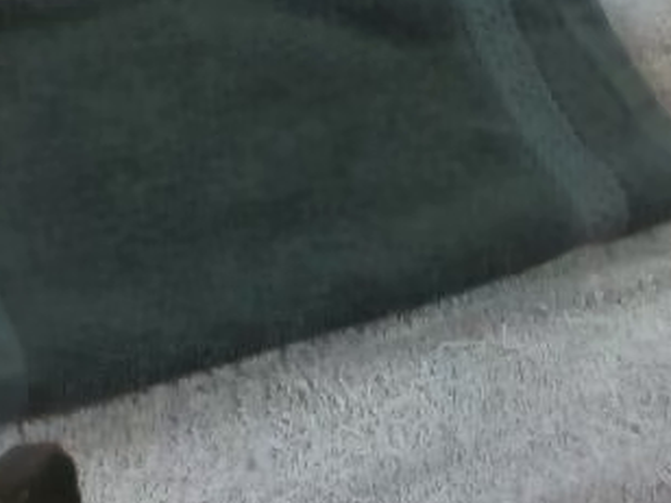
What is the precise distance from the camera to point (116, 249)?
0.41 metres

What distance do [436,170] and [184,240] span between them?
0.10 meters

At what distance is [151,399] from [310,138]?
11.5cm

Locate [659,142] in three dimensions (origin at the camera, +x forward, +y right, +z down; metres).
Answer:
(0.525, 0.130, -0.044)

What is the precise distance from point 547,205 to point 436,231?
2.07 inches

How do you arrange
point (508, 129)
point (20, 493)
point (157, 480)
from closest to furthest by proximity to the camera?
point (20, 493) < point (157, 480) < point (508, 129)

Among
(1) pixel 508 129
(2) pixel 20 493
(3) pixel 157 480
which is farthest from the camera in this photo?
(1) pixel 508 129

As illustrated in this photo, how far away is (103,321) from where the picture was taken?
39.3 centimetres

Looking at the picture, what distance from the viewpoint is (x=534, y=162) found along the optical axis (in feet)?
1.62

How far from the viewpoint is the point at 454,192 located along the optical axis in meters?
0.47

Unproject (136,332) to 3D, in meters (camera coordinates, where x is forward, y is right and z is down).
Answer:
(0.395, -0.058, 0.024)

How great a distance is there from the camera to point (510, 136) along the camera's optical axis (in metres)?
0.50

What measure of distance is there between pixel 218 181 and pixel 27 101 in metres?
0.06

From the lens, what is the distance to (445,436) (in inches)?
16.73

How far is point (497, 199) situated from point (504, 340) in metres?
0.06

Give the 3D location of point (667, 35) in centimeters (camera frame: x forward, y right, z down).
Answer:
(57.1, 14.5, -9.4)

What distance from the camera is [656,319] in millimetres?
488

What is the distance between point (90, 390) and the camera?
38.1 centimetres

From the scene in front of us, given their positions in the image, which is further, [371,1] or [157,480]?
[371,1]

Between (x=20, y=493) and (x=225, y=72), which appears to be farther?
(x=225, y=72)

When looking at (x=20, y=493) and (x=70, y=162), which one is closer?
(x=20, y=493)

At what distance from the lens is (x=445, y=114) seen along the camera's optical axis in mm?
488
